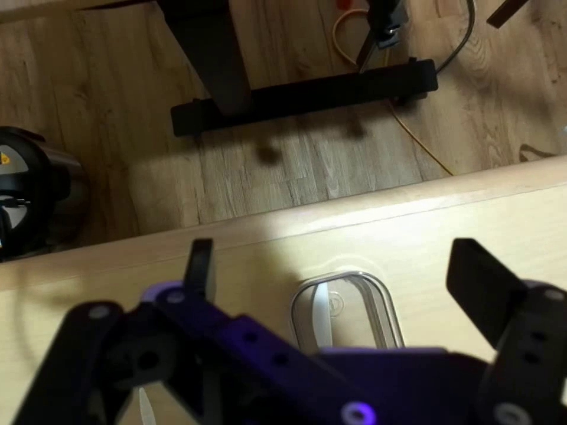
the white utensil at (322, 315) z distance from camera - 38.2 cm
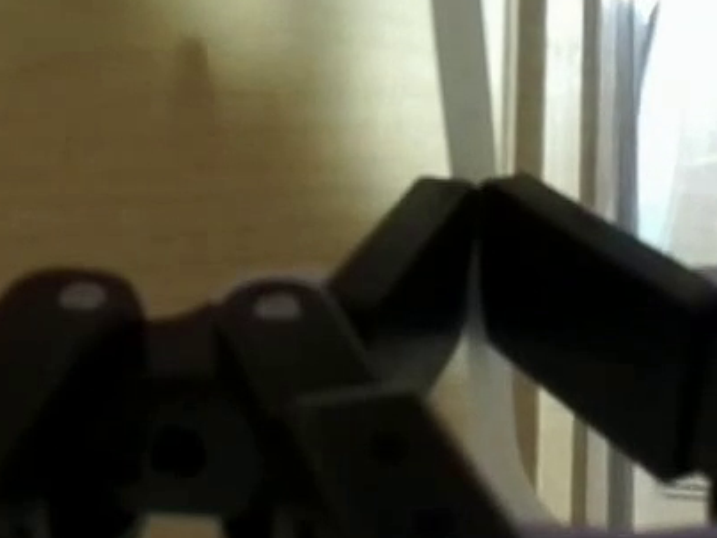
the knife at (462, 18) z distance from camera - 28.6 cm
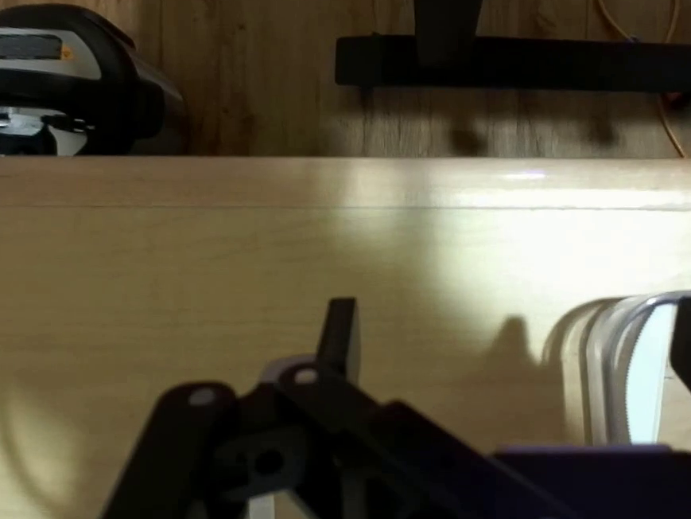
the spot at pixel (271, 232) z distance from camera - 27.1 cm
